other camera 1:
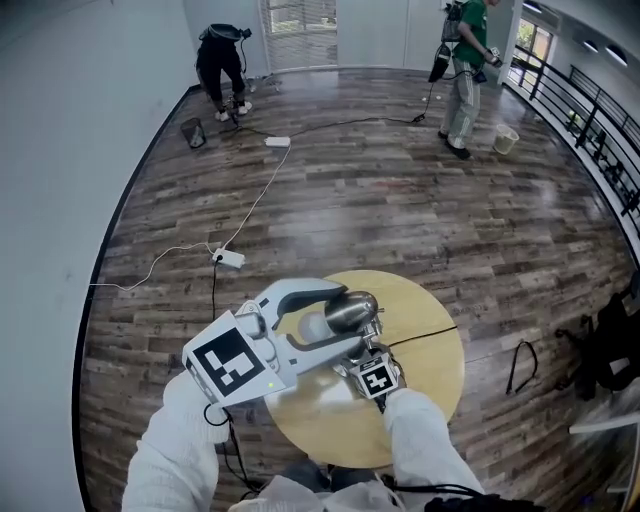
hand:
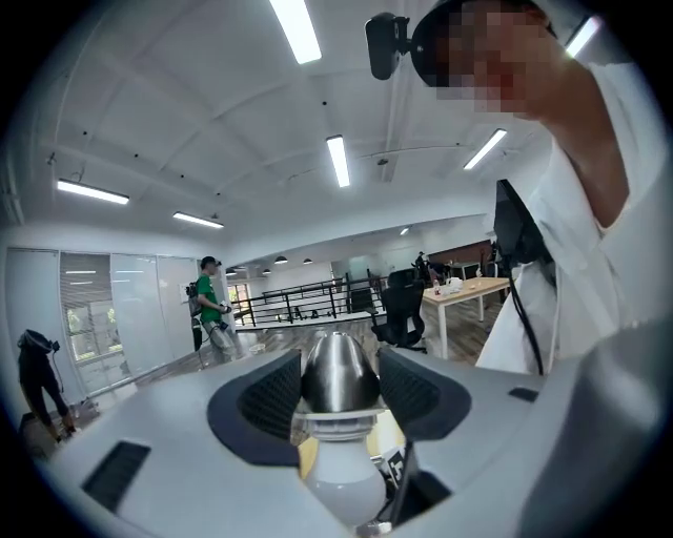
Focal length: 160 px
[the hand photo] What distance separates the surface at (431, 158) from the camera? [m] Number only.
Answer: 3.0
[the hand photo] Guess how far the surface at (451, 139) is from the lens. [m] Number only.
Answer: 2.3
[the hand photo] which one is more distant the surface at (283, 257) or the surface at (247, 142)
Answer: surface at (283, 257)
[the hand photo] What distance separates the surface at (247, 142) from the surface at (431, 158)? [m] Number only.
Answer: 3.9
